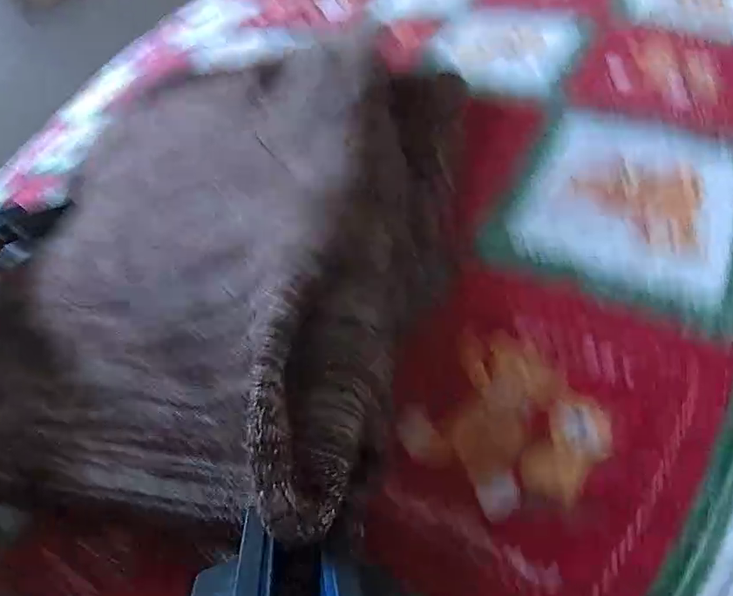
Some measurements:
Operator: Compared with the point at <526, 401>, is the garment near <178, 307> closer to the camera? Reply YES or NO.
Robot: NO
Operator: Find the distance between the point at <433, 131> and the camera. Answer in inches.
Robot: 7.8 inches
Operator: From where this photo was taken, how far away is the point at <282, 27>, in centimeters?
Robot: 39.2 centimeters
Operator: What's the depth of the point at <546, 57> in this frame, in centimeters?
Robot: 23.3 centimeters
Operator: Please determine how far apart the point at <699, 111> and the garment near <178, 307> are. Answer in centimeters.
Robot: 21.0 centimeters
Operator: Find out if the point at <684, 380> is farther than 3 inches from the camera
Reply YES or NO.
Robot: YES
